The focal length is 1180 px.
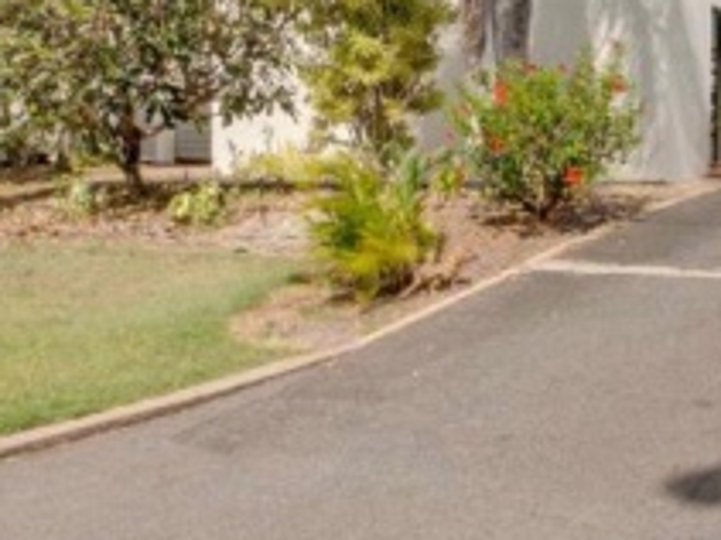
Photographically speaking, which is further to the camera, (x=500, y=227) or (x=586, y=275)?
(x=500, y=227)

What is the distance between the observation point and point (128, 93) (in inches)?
529

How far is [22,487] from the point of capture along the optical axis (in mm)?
5938

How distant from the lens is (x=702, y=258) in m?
10.1

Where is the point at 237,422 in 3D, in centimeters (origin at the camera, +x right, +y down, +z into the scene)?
(-60, 80, 680)

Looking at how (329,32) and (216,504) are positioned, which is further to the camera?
(329,32)

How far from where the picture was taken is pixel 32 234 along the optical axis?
13287 millimetres

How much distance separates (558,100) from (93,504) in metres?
6.52

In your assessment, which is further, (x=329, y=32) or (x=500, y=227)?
(x=329, y=32)

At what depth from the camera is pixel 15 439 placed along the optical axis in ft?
21.3

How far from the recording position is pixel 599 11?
16119 millimetres

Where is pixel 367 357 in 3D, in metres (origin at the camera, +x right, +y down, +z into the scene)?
(0.08, 0.55, 7.97)

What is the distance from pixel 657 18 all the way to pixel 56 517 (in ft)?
41.2

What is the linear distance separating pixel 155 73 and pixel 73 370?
626 cm

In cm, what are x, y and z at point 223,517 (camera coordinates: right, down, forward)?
(-52, 101, 530)

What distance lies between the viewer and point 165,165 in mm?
22569

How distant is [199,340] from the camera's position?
8.49 m

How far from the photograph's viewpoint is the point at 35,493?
582cm

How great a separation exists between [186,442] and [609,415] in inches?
85.1

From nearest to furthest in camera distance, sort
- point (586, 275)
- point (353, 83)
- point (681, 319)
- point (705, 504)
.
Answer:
point (705, 504) → point (681, 319) → point (586, 275) → point (353, 83)

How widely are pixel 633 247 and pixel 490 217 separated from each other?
5.84 feet

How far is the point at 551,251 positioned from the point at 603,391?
4045 millimetres

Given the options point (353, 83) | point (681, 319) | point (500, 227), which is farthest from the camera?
point (353, 83)
